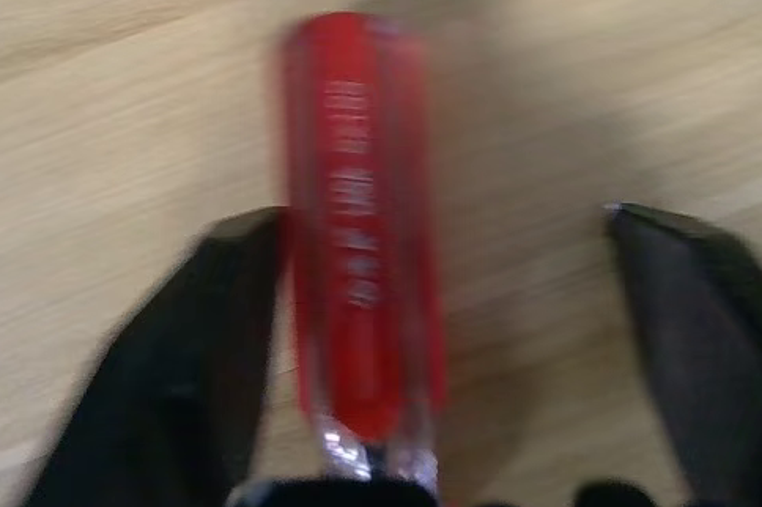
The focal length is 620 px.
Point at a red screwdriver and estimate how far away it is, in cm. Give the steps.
Position in the image: (359, 268)
Endpoints: (292, 259), (433, 249)
Span in the image = sqrt((433 - 292)**2 + (259 - 249)**2) = 141 px
Real span ~ 2.2 cm
Depth = focal length * real span / span in the image = 620 * 2.2 / 141 = 9.7 cm
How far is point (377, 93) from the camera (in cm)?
9.6
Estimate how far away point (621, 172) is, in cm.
10.9
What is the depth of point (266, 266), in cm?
9.4
